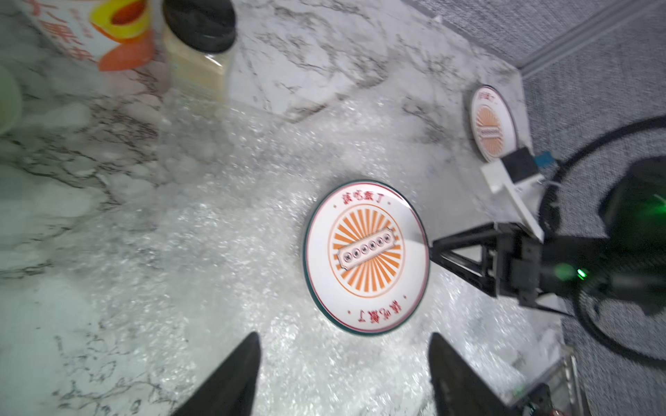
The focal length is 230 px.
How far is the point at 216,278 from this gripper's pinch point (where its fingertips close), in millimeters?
173

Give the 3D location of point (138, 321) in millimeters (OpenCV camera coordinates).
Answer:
(-166, 85, 191)

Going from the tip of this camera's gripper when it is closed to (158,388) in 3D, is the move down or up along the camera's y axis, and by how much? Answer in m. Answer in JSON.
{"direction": "down", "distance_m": 0.087}

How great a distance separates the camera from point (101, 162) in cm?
19.1

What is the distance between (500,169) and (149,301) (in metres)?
0.35

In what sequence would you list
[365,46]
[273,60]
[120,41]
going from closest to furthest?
[120,41] < [273,60] < [365,46]

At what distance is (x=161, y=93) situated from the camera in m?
0.22

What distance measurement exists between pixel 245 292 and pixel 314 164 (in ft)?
0.51

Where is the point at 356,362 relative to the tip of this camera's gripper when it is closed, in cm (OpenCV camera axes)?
(2.0, 12.3, 18.9)

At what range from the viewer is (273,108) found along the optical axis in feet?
0.89

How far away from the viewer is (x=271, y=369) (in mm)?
236

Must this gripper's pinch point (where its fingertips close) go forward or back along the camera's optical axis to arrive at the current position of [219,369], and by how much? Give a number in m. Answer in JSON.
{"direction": "back", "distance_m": 0.023}

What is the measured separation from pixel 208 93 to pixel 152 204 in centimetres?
10.4

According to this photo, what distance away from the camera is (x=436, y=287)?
1.207ft

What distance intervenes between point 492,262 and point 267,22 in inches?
14.27

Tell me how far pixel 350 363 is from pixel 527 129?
683 millimetres

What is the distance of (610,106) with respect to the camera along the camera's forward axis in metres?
0.54

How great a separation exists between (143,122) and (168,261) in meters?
0.12

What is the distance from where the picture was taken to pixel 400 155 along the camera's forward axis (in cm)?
36.4

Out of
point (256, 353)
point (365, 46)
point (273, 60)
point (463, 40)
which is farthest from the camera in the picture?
point (463, 40)

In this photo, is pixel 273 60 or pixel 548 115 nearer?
pixel 273 60

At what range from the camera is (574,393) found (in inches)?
21.05

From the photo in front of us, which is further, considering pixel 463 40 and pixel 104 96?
pixel 463 40

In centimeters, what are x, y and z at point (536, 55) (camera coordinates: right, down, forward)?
(53.1, -39.5, 62.7)

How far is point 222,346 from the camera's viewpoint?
0.22 meters

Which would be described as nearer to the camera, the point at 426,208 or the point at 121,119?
the point at 121,119

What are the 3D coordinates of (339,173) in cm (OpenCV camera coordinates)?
(0.0, -4.6, 30.4)
